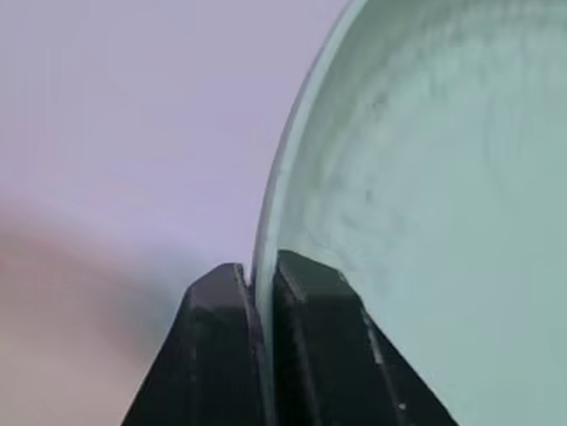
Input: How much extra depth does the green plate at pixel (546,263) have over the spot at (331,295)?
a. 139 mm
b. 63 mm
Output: b. 63 mm
